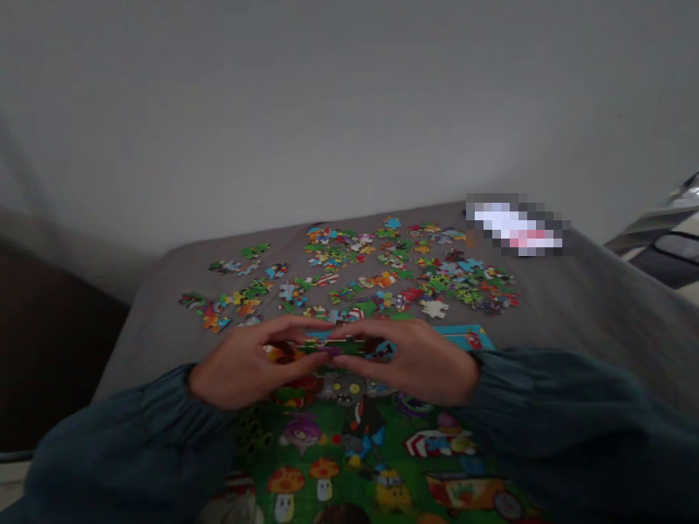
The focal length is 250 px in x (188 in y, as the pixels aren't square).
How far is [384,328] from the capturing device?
0.678ft

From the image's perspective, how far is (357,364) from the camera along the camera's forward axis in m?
0.22

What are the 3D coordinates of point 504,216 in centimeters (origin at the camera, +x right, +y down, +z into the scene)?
(26.9, -10.5, 47.0)

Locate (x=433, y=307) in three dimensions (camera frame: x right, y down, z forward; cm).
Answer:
(10.8, 8.0, 33.5)

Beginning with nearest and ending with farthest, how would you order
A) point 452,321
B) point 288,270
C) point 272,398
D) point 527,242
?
point 272,398 < point 452,321 < point 288,270 < point 527,242

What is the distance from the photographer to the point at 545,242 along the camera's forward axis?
425 mm

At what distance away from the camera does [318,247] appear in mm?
433

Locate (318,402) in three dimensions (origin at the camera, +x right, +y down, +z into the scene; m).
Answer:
(-0.031, 0.186, 0.245)

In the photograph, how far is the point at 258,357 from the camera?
7.72 inches

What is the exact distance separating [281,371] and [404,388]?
0.323ft

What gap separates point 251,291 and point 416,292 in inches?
9.19

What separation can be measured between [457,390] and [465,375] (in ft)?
0.05

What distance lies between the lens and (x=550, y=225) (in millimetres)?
424

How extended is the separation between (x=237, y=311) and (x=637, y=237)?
1963mm

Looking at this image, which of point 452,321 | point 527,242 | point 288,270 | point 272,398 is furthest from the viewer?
point 527,242

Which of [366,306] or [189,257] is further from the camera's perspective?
[189,257]

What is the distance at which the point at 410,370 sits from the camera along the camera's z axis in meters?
0.19

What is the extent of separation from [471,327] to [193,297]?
373mm

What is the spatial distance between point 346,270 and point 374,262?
0.05m

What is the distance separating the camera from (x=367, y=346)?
23.1 centimetres

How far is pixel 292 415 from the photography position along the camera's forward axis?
0.770 feet

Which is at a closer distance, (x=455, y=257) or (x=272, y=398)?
(x=272, y=398)
